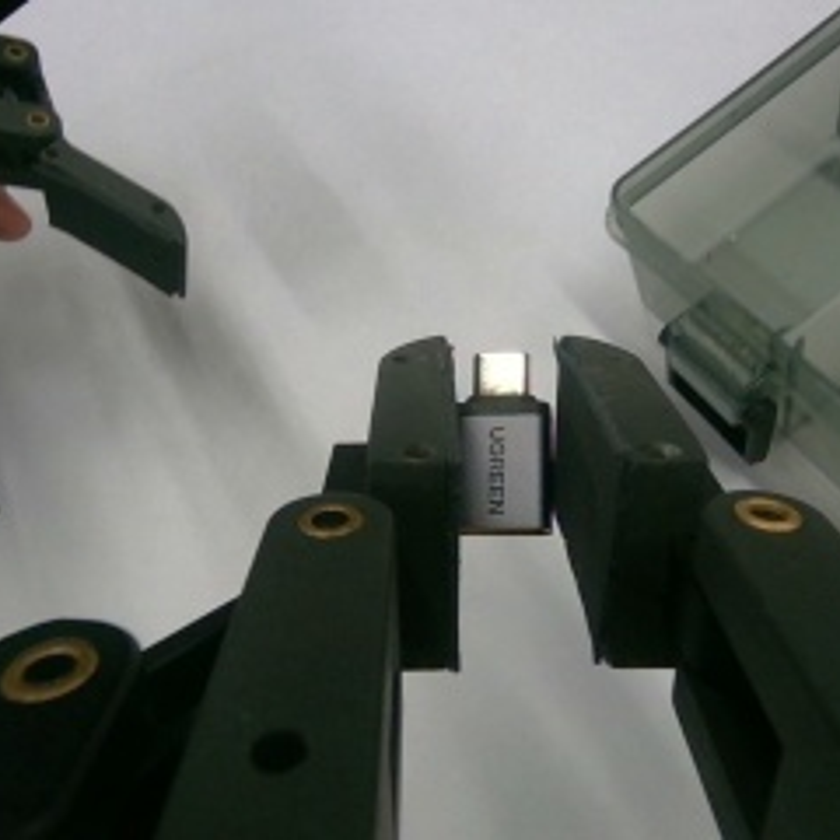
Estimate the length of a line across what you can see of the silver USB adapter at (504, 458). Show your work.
Physical size ≈ 2.4 cm
Endpoints: (504, 355), (504, 533)
Size in the image = 533 − 355 = 178 px
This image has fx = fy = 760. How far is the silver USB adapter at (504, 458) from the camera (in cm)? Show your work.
Distance = focal length × physical size / size in the image = 760 × 2.4 / 178 = 10.2 cm
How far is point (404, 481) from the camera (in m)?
0.076
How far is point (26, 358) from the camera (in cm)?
26.4
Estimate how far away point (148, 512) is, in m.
0.217
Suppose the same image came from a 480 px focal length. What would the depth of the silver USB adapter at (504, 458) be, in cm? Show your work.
Distance = focal length × physical size / size in the image = 480 × 2.4 / 178 = 6.5 cm
